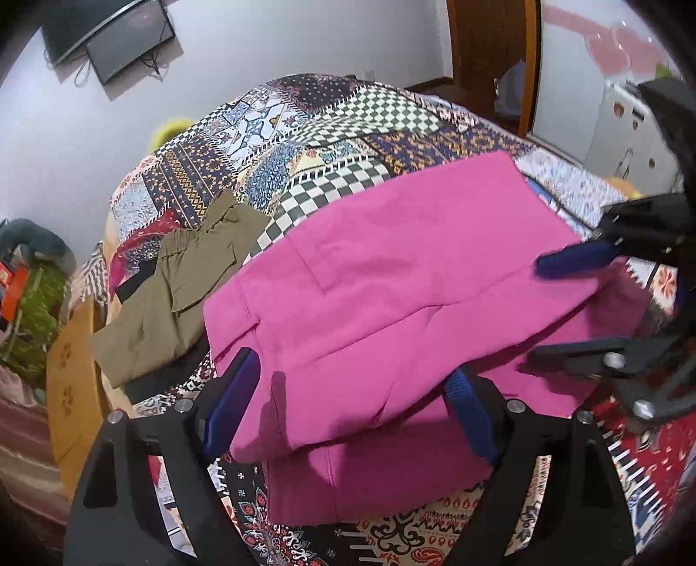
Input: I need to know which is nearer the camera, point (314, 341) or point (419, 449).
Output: point (419, 449)
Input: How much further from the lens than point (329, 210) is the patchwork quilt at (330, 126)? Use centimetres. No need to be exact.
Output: 16
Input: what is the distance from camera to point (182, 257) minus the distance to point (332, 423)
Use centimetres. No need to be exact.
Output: 23
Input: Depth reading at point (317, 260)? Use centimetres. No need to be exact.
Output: 18
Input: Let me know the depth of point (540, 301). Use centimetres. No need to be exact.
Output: 12
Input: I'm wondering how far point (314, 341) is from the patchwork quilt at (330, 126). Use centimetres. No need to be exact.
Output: 35
